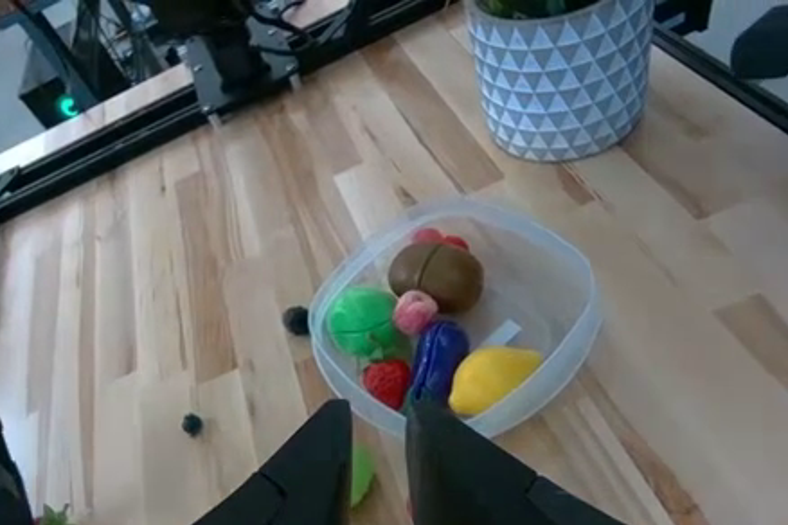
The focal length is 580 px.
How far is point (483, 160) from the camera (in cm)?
50.9
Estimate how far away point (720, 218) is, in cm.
39.9
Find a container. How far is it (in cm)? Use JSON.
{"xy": [540, 293], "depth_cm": 41.3}
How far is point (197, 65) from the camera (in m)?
0.738
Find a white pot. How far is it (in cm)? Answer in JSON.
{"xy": [565, 63], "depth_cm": 40.5}
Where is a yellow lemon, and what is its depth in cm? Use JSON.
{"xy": [497, 367], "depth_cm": 33.0}
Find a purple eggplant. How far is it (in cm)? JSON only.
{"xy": [445, 347], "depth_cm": 36.5}
